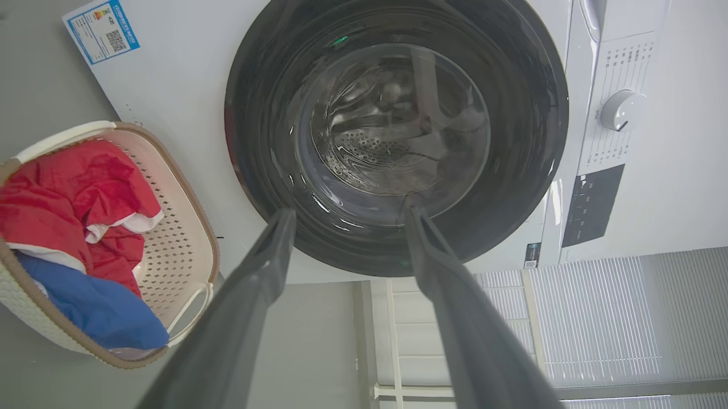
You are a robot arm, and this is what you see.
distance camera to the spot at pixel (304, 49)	367 mm
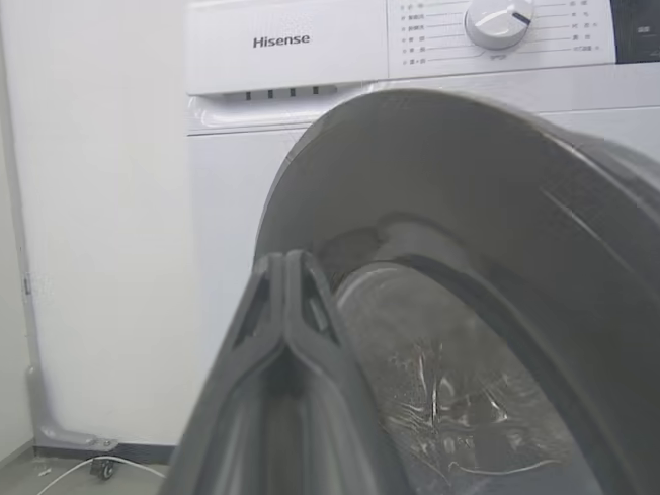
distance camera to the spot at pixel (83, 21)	1112 mm
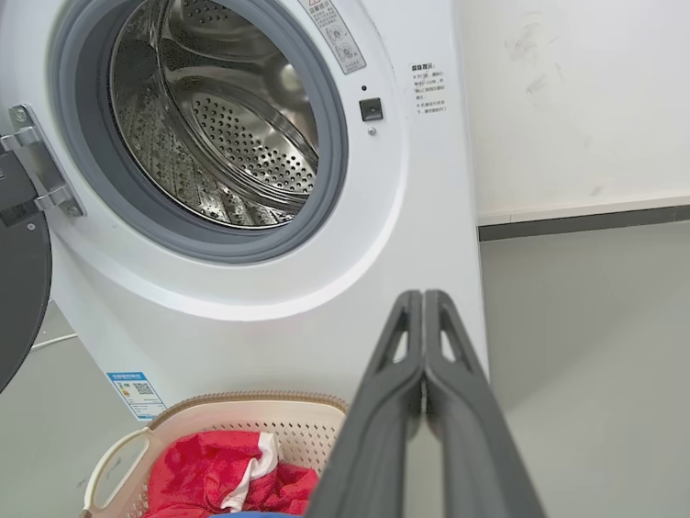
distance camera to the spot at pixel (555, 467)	585 mm
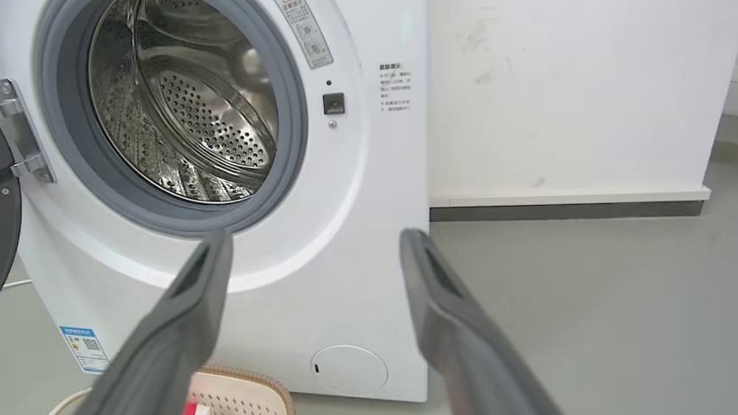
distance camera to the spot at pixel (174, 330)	80 mm
